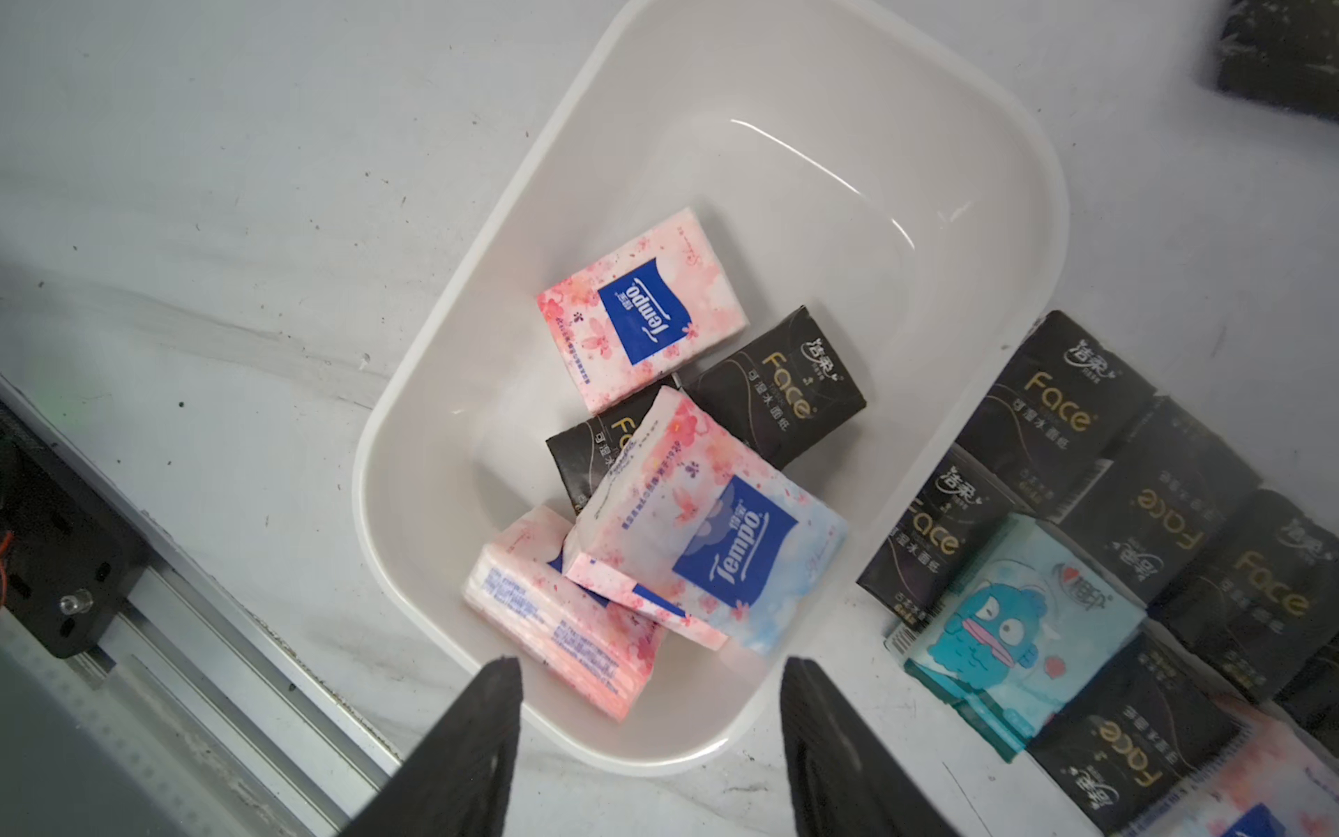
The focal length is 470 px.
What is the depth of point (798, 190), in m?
0.211
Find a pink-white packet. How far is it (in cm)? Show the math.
Position in the image: (642, 319)
Endpoints: (563, 356), (720, 265)
Apparent size = sqrt((720 - 563)^2 + (356 - 265)^2) = 181 px
Physical size: about 7.3 cm
Distance from the camera = focal length * physical size / apparent size = 470 * 7.3 / 181 = 19.0 cm
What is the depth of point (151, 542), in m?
0.248
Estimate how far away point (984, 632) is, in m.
0.177
